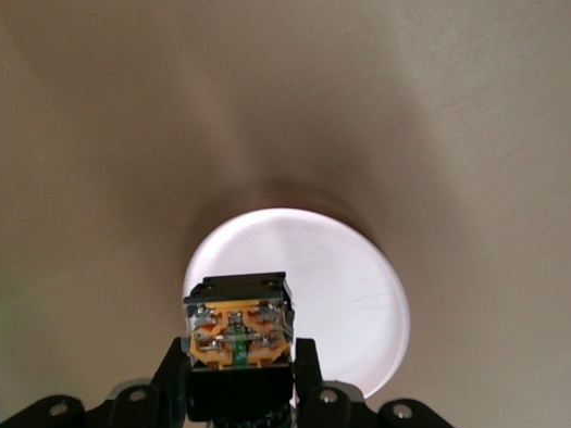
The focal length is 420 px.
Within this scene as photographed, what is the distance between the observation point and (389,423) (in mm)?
106

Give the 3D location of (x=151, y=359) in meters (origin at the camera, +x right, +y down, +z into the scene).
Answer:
(-0.133, 0.144, 0.413)

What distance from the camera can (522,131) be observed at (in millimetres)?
284

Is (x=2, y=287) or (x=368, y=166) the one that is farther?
(x=2, y=287)

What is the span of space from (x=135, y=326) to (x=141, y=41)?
261 mm

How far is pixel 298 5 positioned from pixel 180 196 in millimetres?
176

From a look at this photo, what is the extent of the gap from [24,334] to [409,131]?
0.440m

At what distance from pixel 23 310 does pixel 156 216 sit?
0.670 feet

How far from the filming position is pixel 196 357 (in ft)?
0.451

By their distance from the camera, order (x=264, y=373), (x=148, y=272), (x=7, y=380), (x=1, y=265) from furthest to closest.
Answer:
(x=7, y=380), (x=1, y=265), (x=148, y=272), (x=264, y=373)

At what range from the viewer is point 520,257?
306 mm

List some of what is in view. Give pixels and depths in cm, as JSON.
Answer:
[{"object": "orange switch", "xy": [239, 336], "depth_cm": 13.6}]

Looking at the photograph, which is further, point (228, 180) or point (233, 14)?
point (228, 180)

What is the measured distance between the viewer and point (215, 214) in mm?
353

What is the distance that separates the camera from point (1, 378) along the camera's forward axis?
0.474 meters

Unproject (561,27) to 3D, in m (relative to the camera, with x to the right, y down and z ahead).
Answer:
(0.171, -0.116, 0.263)

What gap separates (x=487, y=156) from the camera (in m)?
0.293

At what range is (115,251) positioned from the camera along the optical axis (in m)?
0.388
